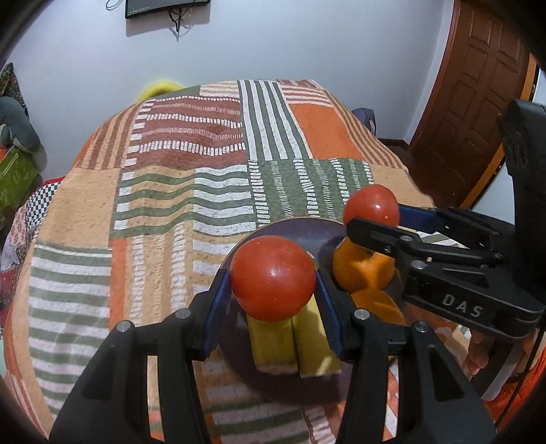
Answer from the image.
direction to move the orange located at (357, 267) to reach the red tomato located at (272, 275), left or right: left
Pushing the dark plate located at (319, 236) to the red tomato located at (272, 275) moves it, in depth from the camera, closer
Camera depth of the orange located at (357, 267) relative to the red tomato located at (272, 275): farther.
